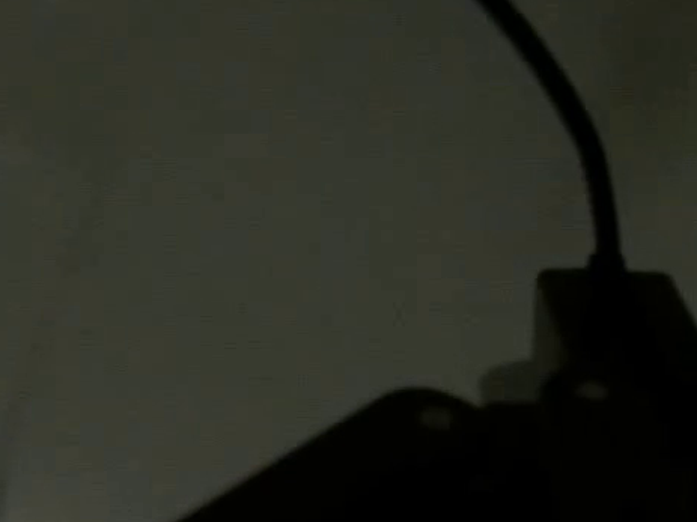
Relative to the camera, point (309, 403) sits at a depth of 0.20m.
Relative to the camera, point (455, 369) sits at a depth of 0.20m.
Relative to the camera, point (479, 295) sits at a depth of 0.19m.
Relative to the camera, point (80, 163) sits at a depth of 0.17m.
